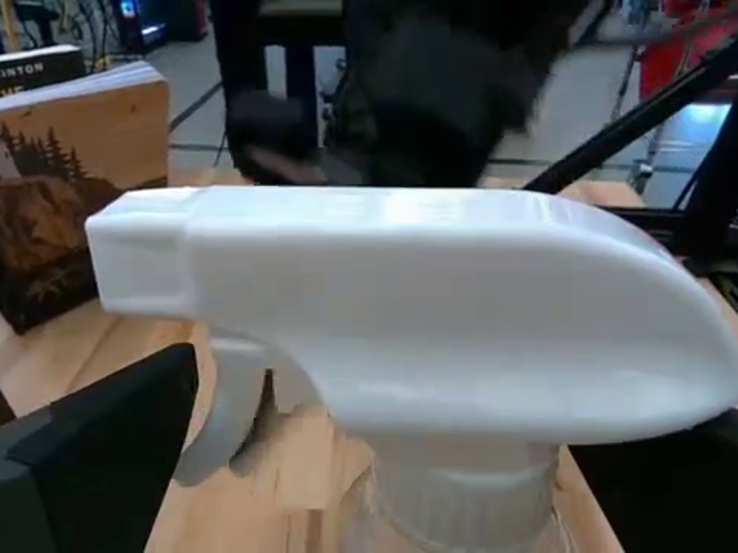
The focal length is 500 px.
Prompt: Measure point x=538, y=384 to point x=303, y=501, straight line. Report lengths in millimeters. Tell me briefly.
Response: About 300mm, straight-line.

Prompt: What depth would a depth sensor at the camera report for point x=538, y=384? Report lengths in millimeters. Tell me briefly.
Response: Estimated at 67mm.

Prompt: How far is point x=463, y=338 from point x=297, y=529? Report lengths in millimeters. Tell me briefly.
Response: ~294mm

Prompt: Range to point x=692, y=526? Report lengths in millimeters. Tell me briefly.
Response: Close to 73mm.

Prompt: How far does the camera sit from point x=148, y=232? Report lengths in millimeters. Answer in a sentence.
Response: Point x=148, y=232 sits about 67mm away.

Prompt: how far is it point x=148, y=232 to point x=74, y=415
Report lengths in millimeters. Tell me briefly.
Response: About 28mm.

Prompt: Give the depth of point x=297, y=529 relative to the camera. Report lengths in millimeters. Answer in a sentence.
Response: The camera is 311mm from point x=297, y=529.

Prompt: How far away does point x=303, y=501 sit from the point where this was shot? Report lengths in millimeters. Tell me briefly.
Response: Roughly 326mm.

